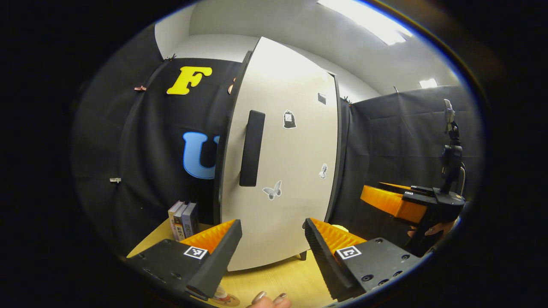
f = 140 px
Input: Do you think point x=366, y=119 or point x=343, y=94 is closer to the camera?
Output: Point x=366, y=119, I think.
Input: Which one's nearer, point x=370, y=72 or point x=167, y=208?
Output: Point x=167, y=208, by the look of it.
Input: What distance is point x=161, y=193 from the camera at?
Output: Point x=161, y=193 sits about 63.1 cm away.
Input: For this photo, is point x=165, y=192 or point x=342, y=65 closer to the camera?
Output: The closer one is point x=165, y=192.
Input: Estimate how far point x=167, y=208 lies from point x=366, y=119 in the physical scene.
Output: ~184.8 cm
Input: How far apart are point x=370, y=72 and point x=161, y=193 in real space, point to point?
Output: The distance is about 276.0 cm.
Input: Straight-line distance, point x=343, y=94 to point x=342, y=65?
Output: Estimated: 69.5 cm.
